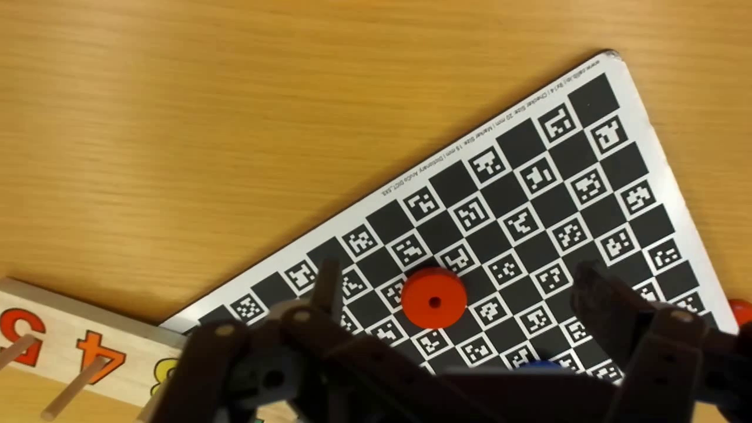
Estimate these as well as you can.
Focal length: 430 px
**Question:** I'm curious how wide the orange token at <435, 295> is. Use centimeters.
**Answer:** 3.7 centimeters

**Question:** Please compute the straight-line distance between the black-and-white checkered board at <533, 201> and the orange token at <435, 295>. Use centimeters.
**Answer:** 7.4 centimeters

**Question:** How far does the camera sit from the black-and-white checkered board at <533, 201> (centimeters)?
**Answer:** 23.3 centimeters

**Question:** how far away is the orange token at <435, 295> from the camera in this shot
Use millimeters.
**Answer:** 241 millimeters

